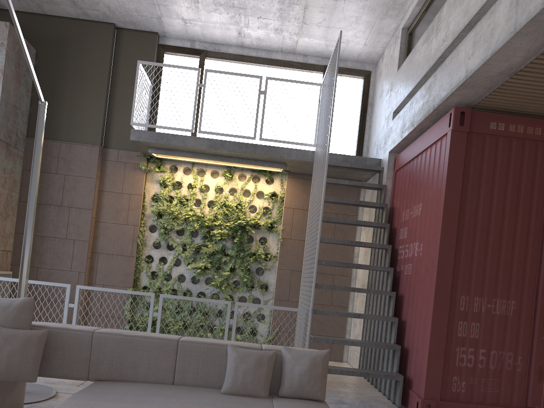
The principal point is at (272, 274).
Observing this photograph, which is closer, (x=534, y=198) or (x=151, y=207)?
(x=534, y=198)

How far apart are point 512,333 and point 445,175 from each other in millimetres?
1708

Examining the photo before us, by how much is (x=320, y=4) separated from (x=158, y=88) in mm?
2930

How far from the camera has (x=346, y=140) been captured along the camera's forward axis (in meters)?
7.85

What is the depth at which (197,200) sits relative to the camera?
782cm

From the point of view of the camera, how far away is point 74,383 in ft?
16.2

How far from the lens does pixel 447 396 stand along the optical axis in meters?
4.59

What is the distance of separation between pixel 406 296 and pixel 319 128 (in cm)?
268

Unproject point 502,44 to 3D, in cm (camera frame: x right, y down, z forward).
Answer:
(174, -174, 352)

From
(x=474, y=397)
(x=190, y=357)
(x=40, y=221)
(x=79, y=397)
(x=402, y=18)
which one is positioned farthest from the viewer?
(x=40, y=221)

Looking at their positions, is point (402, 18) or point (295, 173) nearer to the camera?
point (402, 18)

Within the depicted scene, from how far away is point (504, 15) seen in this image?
3.53 meters

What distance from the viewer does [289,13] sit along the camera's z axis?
6.64m

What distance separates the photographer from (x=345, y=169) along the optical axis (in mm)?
7042

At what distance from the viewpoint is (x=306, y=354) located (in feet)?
11.1

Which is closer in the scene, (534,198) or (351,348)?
(534,198)

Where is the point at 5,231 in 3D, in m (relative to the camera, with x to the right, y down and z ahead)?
(-4.04, -0.64, 7.07)

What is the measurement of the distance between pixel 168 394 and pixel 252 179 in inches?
211

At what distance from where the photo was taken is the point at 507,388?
4611 mm

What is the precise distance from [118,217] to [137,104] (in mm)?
1789

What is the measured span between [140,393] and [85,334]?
2.20 feet

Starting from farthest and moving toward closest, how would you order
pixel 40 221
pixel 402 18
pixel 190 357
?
pixel 40 221
pixel 402 18
pixel 190 357

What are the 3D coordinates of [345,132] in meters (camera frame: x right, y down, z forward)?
(1.23, -2.40, 7.85)
